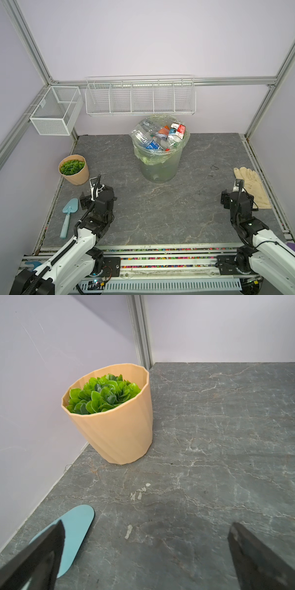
1. What distance separates the plant pot at <119, 432> from the camera? Use millimetres.
232
2. The blue trowel at <76, 525> closer than point <266, 348>? Answer yes or no.
yes
3. how far away is point <194, 519> from the camera in this shot
Use millimetres.
223
4. camera to point <278, 341> distance pls
Use millimetres.
406
